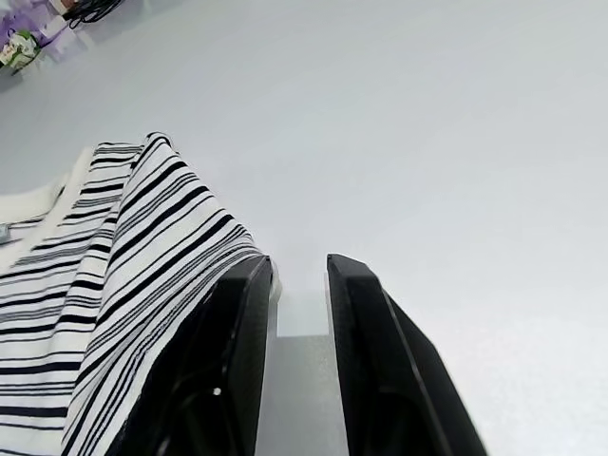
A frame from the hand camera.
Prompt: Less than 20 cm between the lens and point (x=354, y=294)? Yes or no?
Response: Yes.

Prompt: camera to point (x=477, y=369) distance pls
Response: 8.3 cm.

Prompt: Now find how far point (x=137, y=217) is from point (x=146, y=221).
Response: 0.8 cm.

